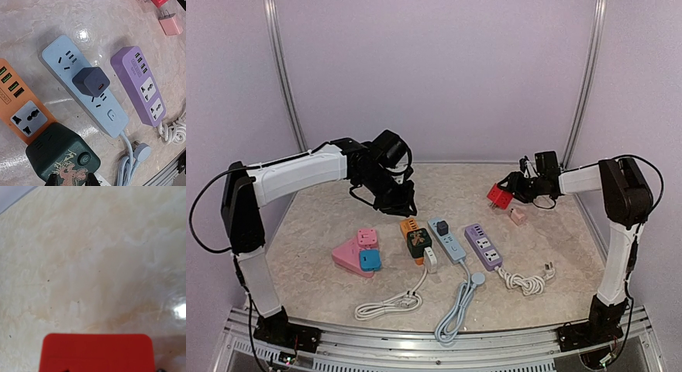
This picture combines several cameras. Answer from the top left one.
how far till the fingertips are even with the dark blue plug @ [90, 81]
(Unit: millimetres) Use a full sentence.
The fingertips would draw level with the dark blue plug @ [90, 81] after a forward move of 110 millimetres.

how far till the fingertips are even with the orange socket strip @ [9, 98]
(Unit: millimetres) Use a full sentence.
The fingertips would draw level with the orange socket strip @ [9, 98] after a forward move of 97 millimetres.

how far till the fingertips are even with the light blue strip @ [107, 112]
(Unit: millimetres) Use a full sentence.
The fingertips would draw level with the light blue strip @ [107, 112] after a forward move of 142 millimetres.

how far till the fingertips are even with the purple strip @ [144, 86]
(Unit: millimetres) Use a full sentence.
The fingertips would draw level with the purple strip @ [144, 86] after a forward move of 180 millimetres.

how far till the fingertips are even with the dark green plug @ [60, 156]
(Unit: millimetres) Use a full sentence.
The fingertips would draw level with the dark green plug @ [60, 156] after a forward move of 45 millimetres.

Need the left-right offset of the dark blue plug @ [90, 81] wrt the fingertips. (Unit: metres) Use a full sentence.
The sideways correction needed to align the end effector with the dark blue plug @ [90, 81] is 0.022 metres to the right.

